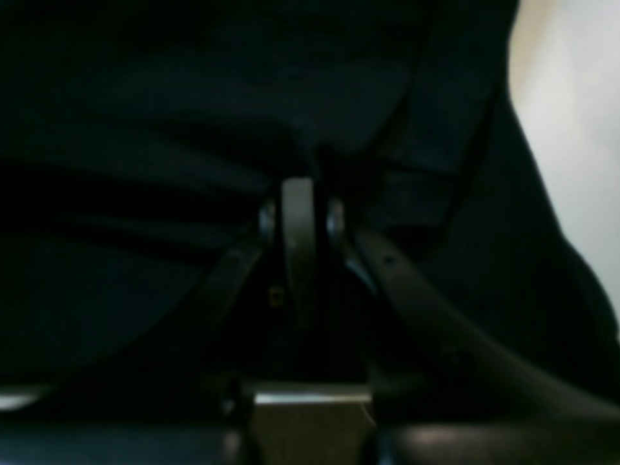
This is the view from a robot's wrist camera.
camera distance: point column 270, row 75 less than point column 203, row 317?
No
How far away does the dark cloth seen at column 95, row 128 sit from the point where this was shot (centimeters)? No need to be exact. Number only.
13
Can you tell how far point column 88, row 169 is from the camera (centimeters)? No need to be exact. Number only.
12
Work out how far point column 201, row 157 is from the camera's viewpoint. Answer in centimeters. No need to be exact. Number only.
13
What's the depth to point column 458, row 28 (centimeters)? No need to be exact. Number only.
13
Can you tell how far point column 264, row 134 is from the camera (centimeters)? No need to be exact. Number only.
13
